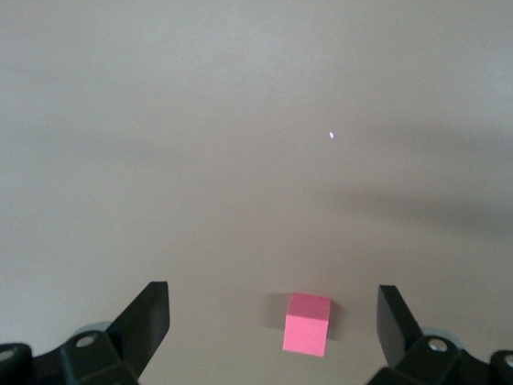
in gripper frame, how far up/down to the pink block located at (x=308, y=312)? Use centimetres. Down 17.7 centimetres
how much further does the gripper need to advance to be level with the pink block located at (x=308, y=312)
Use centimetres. 33.8 centimetres
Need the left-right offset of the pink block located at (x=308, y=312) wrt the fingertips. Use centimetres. Right 2.8 centimetres
